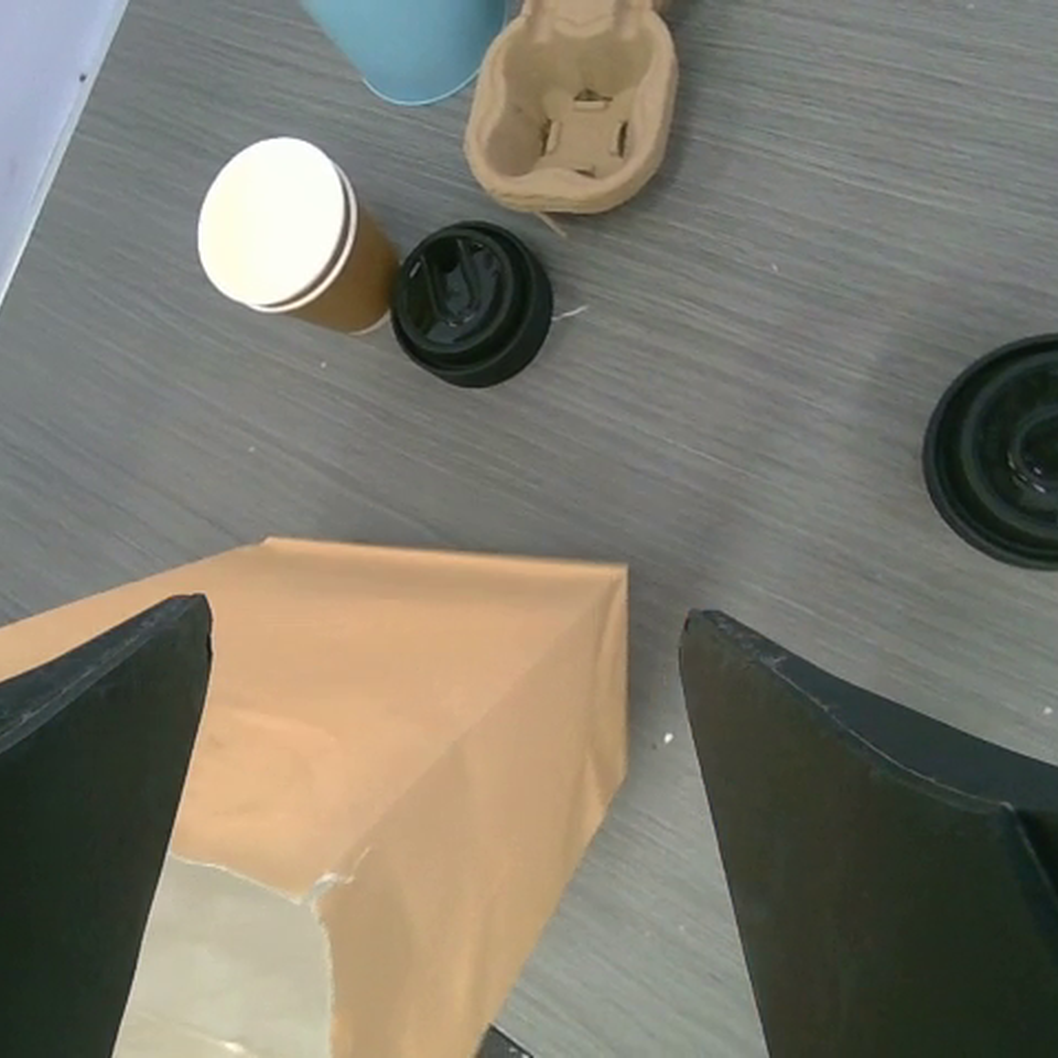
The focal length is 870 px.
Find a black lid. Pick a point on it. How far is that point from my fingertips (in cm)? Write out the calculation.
Where the fingertips would meet: pixel (441, 632), depth ≈ 14.9 cm
Black lid: pixel (1050, 452), depth ≈ 31.1 cm
Forward = object depth − fingertip depth = 31.1 − 14.9 = 16.2 cm
Right of the fingertips ≈ 21.9 cm
Down from the fingertips ≈ -4.5 cm
Distance = √(forward² + right² + down²) = √(16.2² + 21.9² + (-4.5)²) = 27.6 cm
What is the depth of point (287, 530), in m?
0.550
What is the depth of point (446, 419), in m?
0.515
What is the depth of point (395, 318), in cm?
49.3
